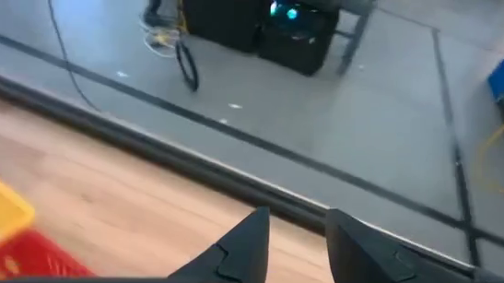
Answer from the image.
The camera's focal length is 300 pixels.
left/right + up/down from the gripper axis to the red basket at (29,256)
Left by 169 mm / down by 64 mm.
How far does the arm still need to advance before the fingertips are even with the red basket at (29,256)?
About 61 mm.
